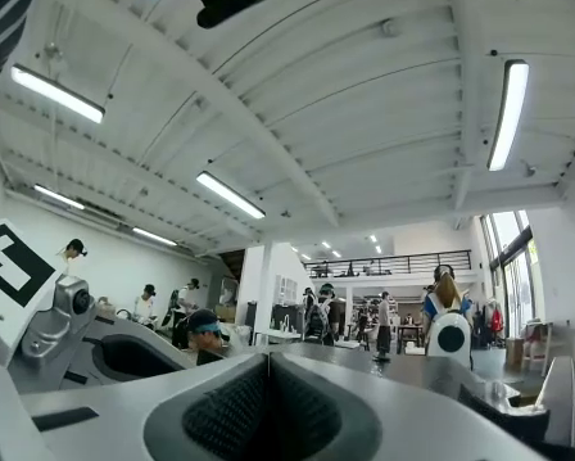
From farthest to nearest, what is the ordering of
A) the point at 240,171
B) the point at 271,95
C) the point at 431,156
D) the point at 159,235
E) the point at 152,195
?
the point at 159,235, the point at 152,195, the point at 240,171, the point at 431,156, the point at 271,95

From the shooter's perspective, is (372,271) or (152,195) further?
(372,271)

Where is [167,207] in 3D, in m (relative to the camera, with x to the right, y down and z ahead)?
(-2.718, -0.590, 3.995)

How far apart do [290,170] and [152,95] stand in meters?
1.915

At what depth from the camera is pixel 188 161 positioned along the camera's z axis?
2.696m

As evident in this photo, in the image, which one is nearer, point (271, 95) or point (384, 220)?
point (271, 95)

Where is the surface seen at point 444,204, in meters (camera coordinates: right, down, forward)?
(2.645, -0.492, 2.889)

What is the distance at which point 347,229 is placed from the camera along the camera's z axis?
3770 mm

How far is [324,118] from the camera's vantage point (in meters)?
2.029

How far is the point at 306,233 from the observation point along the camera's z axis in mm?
4186

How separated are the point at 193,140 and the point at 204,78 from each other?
3.226 ft

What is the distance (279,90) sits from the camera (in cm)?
176.3

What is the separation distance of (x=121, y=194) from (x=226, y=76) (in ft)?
12.263

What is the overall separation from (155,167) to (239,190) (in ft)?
4.884

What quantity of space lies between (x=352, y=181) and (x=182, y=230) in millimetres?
4327

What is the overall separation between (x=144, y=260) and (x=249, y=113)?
15.263ft

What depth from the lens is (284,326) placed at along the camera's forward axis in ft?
12.955

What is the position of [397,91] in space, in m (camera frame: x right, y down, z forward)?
(1.078, -1.361, 1.623)

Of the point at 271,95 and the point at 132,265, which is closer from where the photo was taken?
the point at 271,95

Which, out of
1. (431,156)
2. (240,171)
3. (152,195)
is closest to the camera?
(431,156)

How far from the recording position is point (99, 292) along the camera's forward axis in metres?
3.446

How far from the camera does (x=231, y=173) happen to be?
2.955 meters

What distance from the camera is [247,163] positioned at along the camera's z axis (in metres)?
2.755
